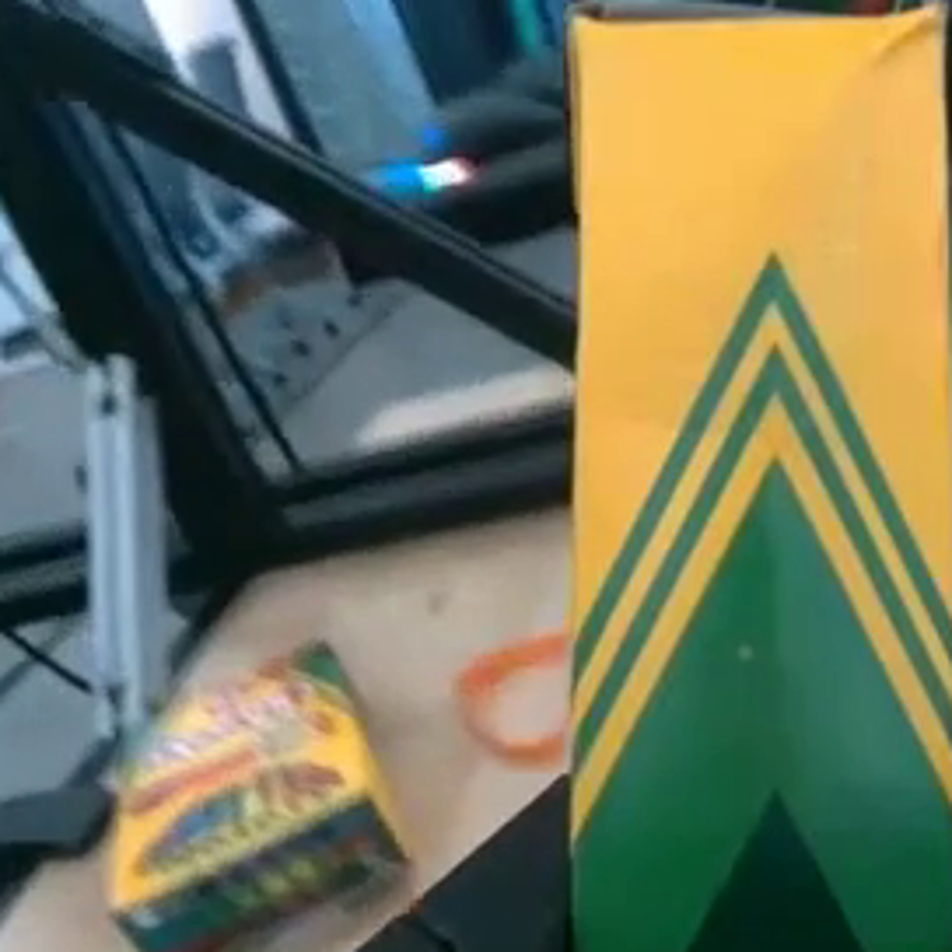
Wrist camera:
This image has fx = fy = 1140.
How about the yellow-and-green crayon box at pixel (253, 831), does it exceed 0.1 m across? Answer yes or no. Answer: No.
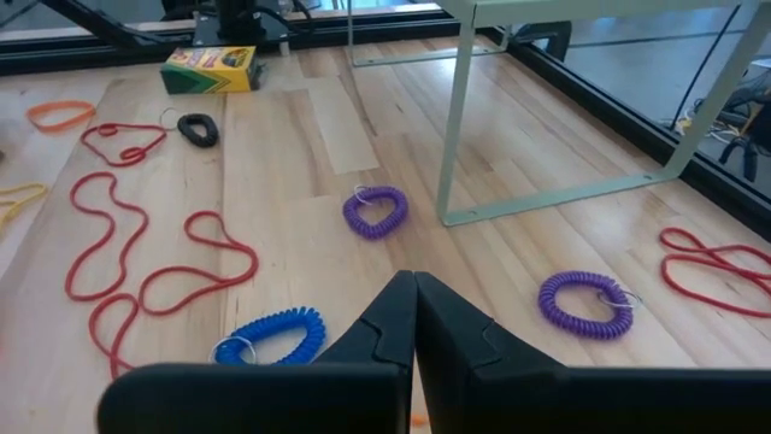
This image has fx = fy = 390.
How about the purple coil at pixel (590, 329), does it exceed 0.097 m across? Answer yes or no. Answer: No.
